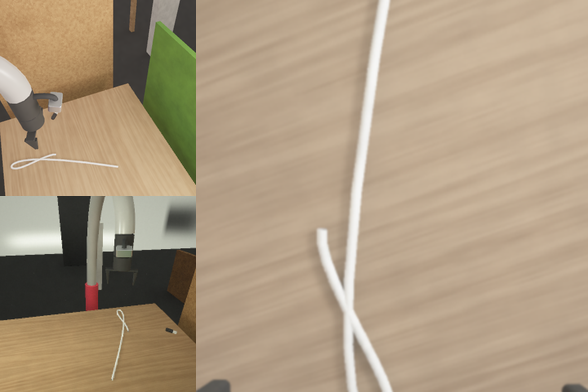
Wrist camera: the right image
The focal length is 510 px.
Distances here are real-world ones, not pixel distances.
direct distance point [260, 255]–point [539, 279]: 20cm.
distance from camera to point [559, 242]: 36cm.
viewer distance to point [260, 255]: 36cm.
